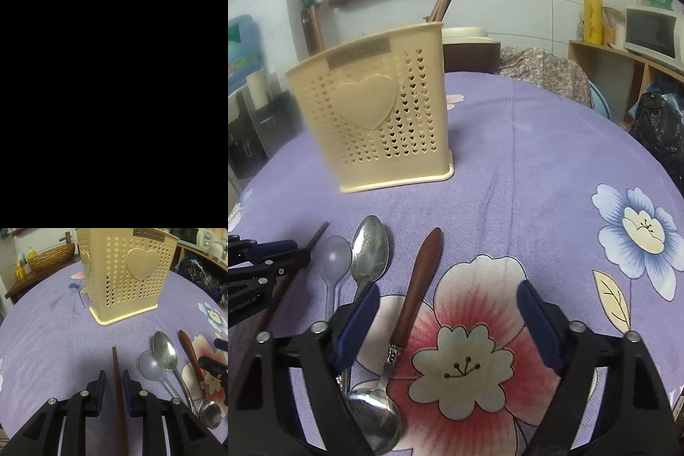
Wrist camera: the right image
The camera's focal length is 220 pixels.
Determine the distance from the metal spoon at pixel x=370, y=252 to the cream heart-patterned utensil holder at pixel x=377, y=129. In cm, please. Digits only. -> 10.8
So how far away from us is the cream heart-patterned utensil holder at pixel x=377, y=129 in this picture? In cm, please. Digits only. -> 16.9
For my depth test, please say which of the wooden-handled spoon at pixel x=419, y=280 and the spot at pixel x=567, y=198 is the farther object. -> spot at pixel x=567, y=198
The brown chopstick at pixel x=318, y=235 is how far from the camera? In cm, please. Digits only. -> 18.6
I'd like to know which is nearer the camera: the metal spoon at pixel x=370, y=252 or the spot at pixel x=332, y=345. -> spot at pixel x=332, y=345
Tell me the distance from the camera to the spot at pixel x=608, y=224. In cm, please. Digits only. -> 17.1
